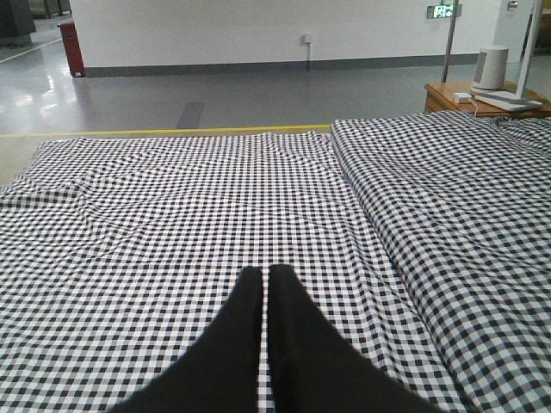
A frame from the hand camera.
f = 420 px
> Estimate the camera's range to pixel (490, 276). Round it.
68 cm
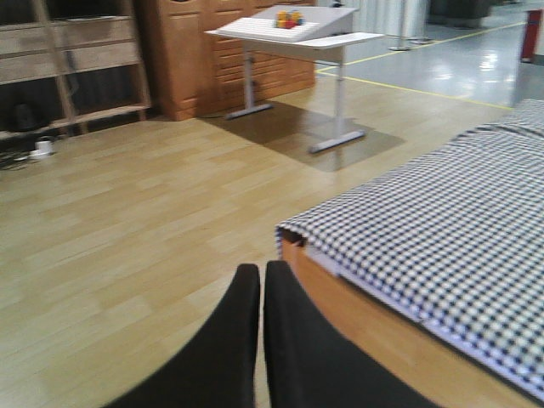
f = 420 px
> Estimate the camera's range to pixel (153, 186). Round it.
236 cm
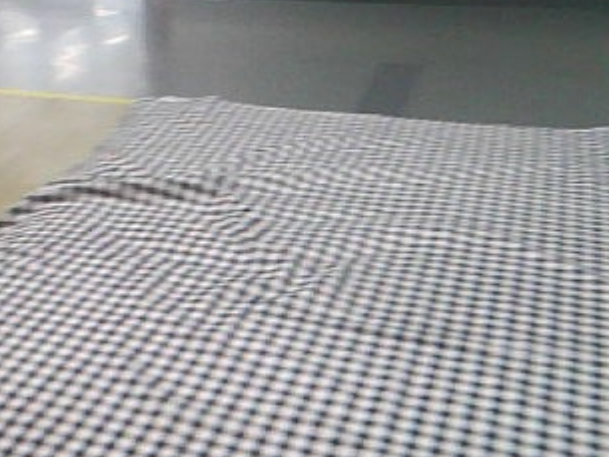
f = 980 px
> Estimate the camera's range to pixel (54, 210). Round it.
135 cm
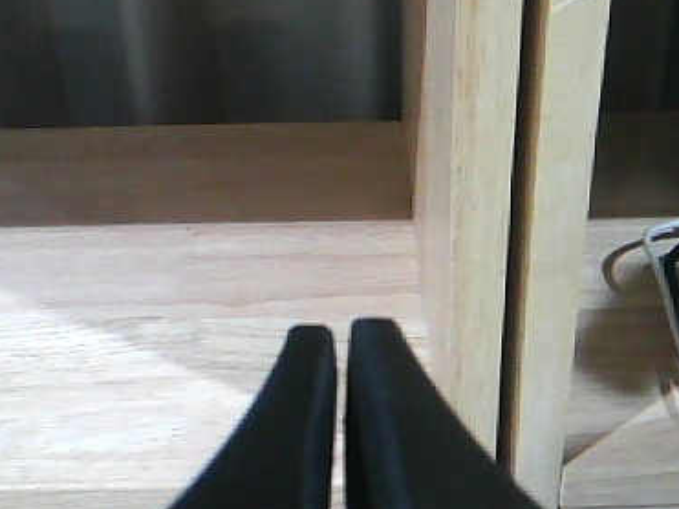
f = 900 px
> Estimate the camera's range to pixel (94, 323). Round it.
40 cm
